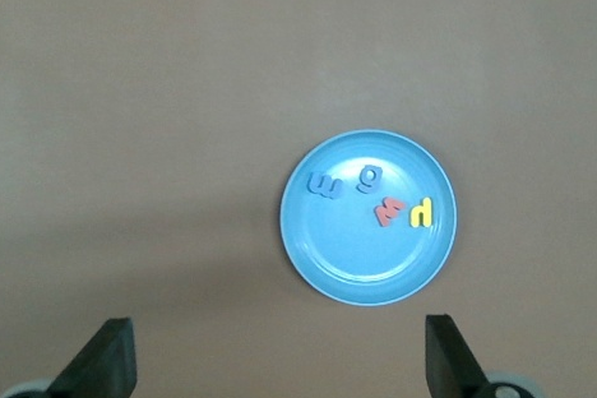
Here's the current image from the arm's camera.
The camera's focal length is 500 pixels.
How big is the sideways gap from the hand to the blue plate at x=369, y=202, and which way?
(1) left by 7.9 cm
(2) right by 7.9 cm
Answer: 2
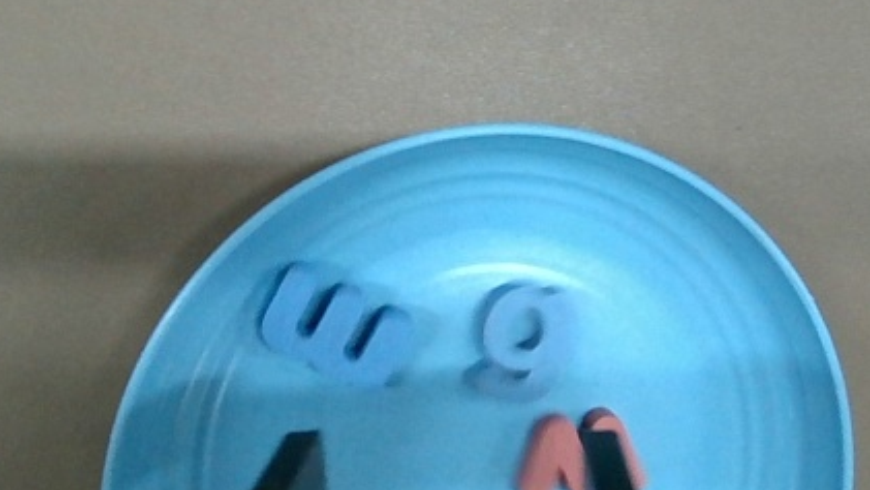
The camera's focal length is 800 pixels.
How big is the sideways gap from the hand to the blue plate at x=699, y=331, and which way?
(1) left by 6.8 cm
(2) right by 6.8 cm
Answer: 2
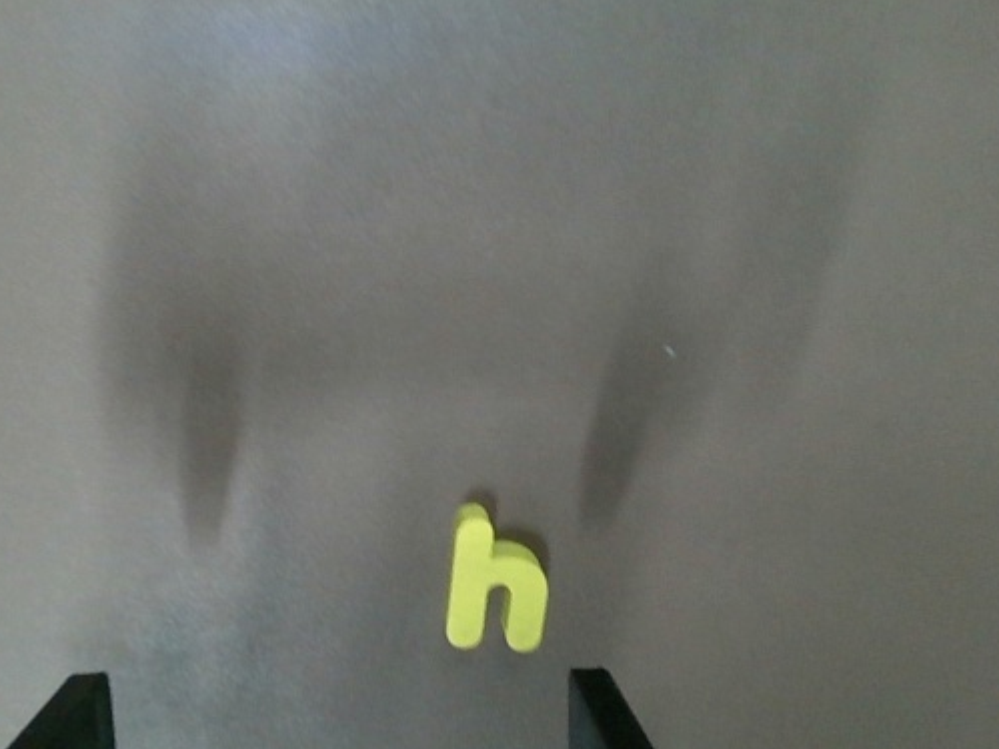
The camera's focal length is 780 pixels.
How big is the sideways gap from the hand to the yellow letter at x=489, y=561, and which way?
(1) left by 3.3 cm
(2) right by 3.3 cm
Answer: 2
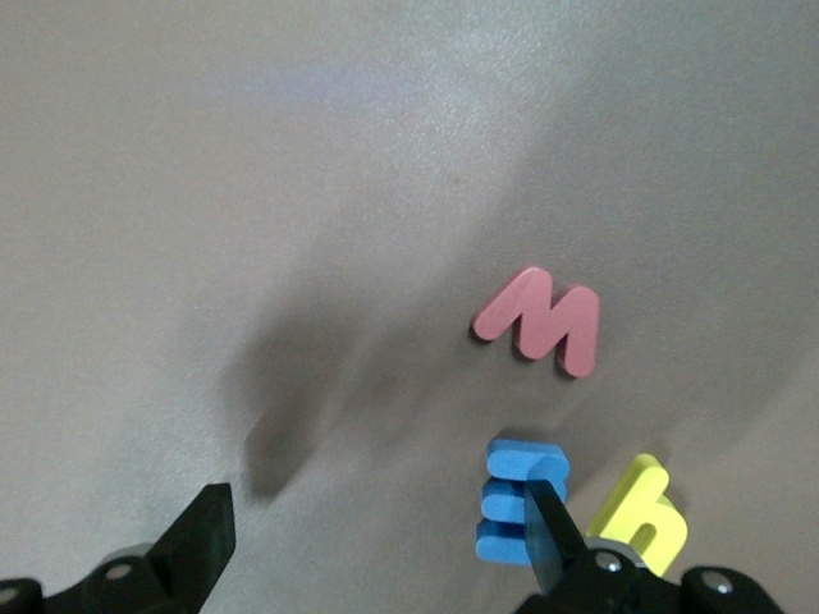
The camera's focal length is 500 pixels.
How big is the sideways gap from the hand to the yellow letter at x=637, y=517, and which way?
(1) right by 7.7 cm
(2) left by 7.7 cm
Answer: 1
